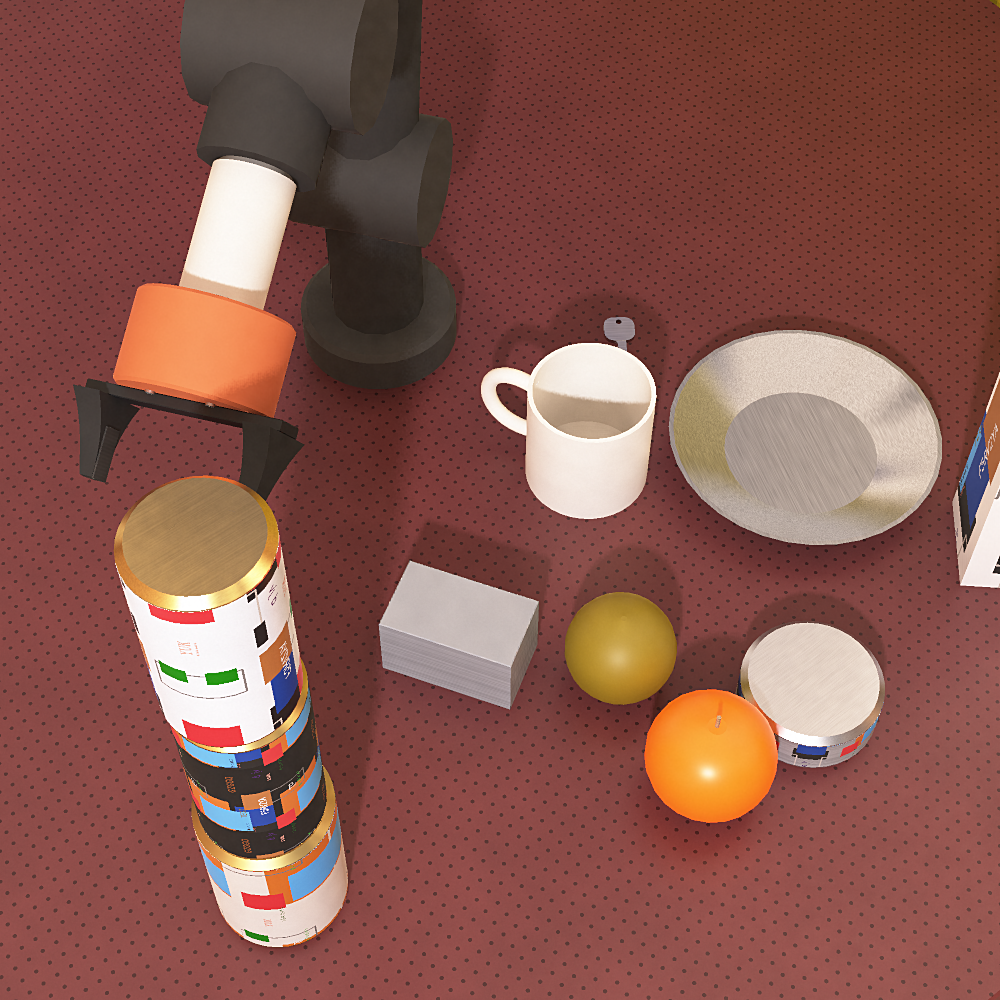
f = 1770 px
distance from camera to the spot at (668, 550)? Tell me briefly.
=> 1132 millimeters from the camera.
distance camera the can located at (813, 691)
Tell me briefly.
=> Approximately 1032 millimeters.
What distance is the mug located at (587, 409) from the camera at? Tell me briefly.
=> It's about 1177 millimeters away.
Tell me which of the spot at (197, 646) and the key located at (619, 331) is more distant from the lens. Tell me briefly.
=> It would be the key located at (619, 331).
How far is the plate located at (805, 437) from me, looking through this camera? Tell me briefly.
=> 1180 millimeters from the camera.
